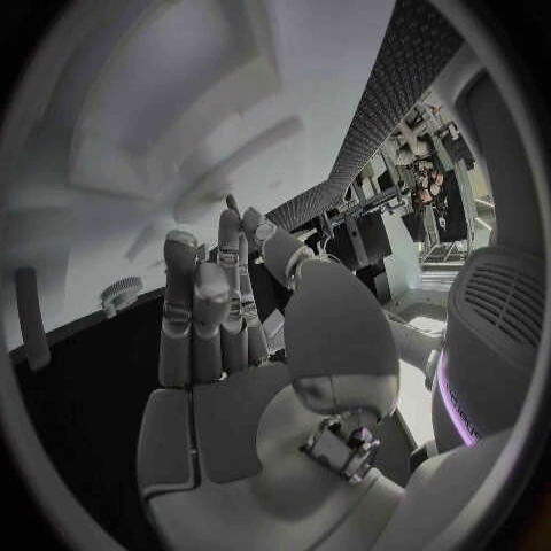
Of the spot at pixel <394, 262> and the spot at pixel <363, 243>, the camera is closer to the spot at pixel <363, 243>.
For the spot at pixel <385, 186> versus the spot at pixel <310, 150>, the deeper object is the spot at pixel <385, 186>.
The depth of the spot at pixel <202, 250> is 18.9 cm.
